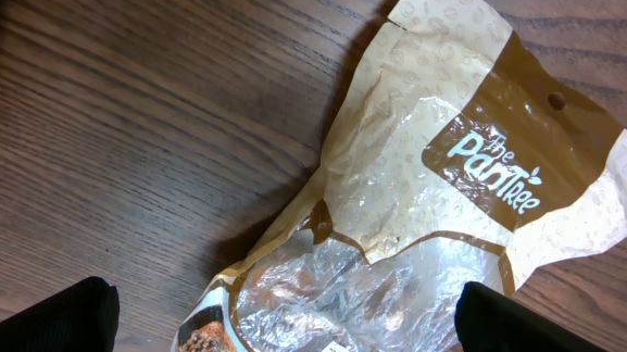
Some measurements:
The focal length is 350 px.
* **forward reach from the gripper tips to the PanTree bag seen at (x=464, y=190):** 6 cm.
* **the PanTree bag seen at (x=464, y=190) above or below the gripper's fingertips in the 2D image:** Above.
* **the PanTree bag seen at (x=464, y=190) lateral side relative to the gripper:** Right.
